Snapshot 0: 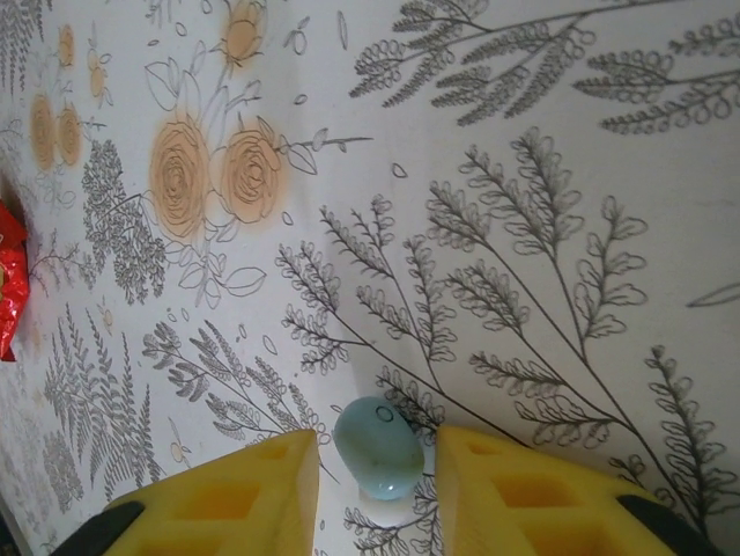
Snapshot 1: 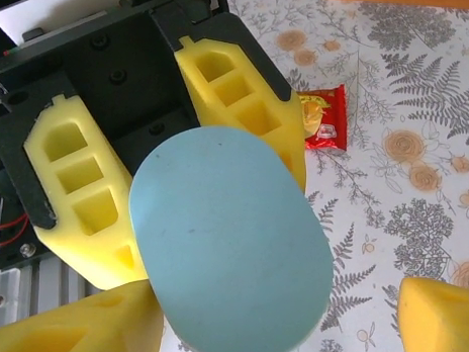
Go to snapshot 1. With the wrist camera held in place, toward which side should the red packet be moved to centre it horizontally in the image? Left
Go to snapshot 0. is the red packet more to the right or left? Left
